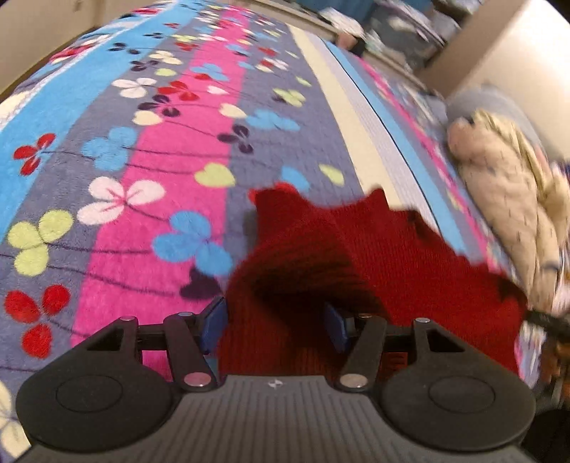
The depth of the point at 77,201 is 19.5cm.
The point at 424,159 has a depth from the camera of 69.3cm.
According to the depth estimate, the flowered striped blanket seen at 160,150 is 27.3cm from the camera.
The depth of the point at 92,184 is 21.1cm.
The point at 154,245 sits 21.2cm from the camera.
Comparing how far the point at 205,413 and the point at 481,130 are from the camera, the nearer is the point at 205,413.
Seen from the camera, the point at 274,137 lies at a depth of 38.0cm.
